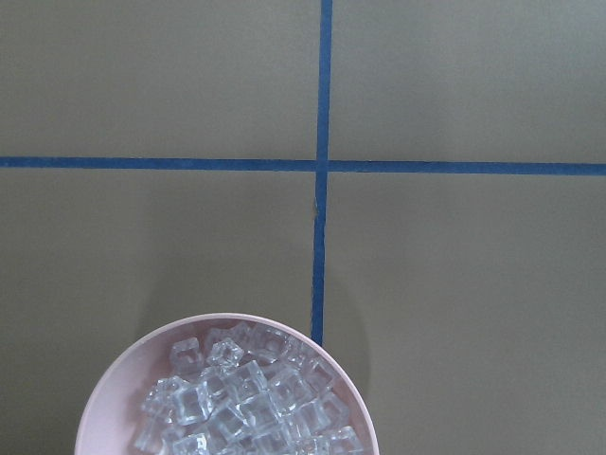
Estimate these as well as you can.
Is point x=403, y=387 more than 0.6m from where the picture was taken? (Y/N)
N

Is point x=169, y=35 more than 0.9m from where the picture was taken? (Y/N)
N

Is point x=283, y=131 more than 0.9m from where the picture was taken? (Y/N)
N

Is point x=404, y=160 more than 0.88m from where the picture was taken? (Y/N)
N

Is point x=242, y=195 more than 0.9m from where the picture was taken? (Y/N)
N

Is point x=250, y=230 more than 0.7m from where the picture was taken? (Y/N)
N

